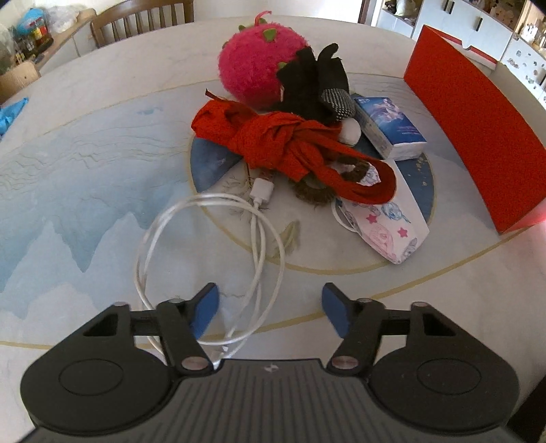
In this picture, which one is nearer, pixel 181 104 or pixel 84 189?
pixel 84 189

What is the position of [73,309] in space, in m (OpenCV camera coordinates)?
(-0.156, 0.066, 0.150)

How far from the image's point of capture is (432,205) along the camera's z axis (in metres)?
0.209

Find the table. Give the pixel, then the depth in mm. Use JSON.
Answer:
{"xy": [85, 143], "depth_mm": 231}

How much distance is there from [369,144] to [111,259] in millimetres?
258

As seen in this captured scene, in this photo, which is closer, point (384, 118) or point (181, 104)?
point (384, 118)

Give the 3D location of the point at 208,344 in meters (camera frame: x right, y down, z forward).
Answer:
(-0.040, 0.075, 0.148)

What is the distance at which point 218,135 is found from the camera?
0.196 meters

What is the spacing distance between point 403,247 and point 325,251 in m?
0.063

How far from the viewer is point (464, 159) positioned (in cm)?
24.1

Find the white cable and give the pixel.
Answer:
(212, 245)

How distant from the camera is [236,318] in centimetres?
15.9

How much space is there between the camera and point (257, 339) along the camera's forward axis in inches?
6.05

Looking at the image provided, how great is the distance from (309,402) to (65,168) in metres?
0.309

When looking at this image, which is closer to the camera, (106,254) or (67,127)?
(106,254)

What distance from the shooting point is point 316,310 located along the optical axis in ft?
0.537

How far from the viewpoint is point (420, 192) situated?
0.707 ft

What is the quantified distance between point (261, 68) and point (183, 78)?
15.2cm

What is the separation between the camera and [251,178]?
209 millimetres
